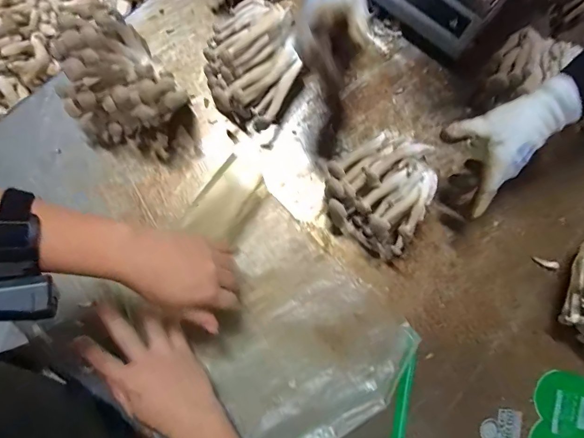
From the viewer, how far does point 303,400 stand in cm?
48.6

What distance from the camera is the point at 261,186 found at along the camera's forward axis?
20.84 inches

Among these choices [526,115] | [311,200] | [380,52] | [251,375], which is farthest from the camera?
[380,52]

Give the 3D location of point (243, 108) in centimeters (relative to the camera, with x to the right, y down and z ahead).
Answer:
(-7.1, -16.4, 54.6)

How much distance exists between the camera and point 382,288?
520 mm

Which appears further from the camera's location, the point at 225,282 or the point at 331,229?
the point at 331,229

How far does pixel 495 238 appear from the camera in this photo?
54.0 centimetres

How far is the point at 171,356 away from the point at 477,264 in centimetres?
43.2

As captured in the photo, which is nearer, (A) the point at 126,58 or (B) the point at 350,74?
(A) the point at 126,58

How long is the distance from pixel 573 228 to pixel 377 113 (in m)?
0.342

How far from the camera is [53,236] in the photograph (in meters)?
0.318

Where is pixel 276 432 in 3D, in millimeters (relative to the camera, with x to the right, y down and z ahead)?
(-19, 274, 472)

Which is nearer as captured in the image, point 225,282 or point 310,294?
point 225,282

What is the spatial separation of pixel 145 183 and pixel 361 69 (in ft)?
1.264

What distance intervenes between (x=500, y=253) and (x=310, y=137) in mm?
335

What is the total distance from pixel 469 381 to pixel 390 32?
55.5 centimetres

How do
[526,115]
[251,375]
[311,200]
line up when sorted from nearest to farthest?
[526,115]
[251,375]
[311,200]

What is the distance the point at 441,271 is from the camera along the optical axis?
52.3 centimetres

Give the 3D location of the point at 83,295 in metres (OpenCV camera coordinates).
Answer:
(-0.288, 0.106, 0.518)

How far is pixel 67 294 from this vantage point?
1.679 ft

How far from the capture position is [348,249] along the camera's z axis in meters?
0.535

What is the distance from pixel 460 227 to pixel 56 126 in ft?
2.061

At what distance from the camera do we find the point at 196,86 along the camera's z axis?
61.3cm
